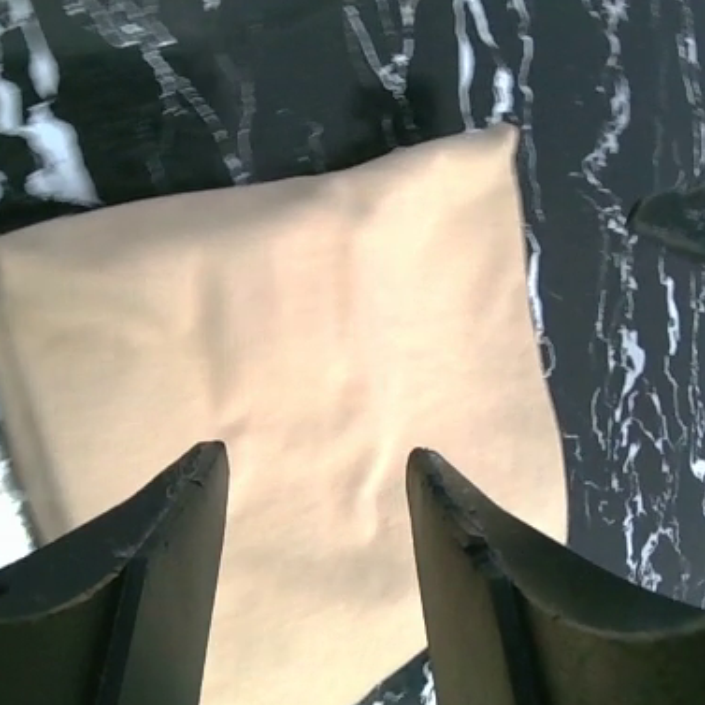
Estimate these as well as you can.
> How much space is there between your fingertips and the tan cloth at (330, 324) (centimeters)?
11.4 cm.
